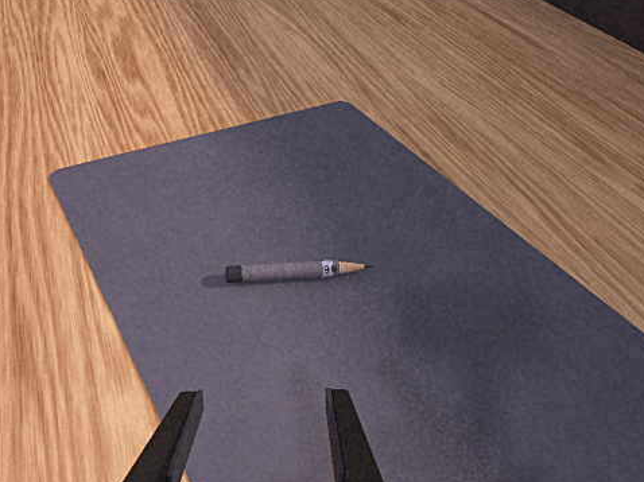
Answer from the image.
d(the surface at (613, 459), the marker at pixel (290, 271)) ... 9 in
greater camera distance (the surface at (421, 462), the marker at pixel (290, 271)) ... The marker at pixel (290, 271)
camera depth of the surface at (279, 244) ... 15 in
the surface at (597, 125) ↔ the surface at (279, 244) distance ... 17 in
depth of the surface at (613, 459) ... 11 in
distance camera to the surface at (597, 125) ... 23 in
